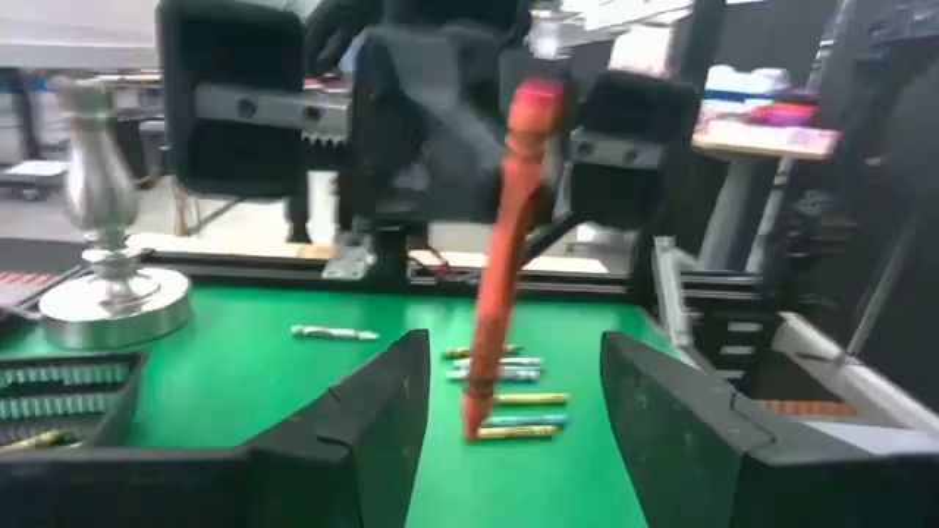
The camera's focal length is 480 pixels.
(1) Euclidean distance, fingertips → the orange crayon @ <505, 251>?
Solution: The fingertips are 24 mm from the orange crayon @ <505, 251>.
